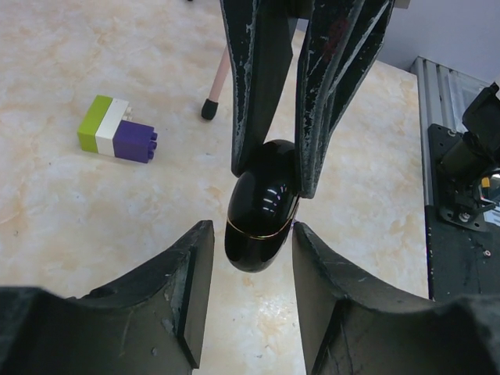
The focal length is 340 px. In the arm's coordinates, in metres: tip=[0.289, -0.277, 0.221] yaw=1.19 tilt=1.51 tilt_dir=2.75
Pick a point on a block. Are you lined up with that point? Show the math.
Block: pixel (89, 126)
Spot straight below the gripper: (249, 231)
Gap right in the picture ≈ -0.154 m
Gap up in the picture ≈ 0.205 m
Picture right, in the arm's axes = (cos(yaw), sin(yaw)) = (cos(1.19), sin(1.19)) = (0.372, 0.928)
Picture up, in the arm's axes = (-sin(yaw), cos(yaw)) = (-0.928, 0.372)
Move = gap right × picture right + gap up × picture up = -0.154 × (0.372, 0.928) + 0.205 × (-0.928, 0.372) = (-0.248, -0.067) m
New position = tip + move = (0.289, -0.277) + (-0.248, -0.067) = (0.041, -0.344) m
Length of the move = √((-0.248)² + (-0.067)²) = 0.257 m
Lined up (within 0.02 m)? 0.257 ≥ 0.02, so no
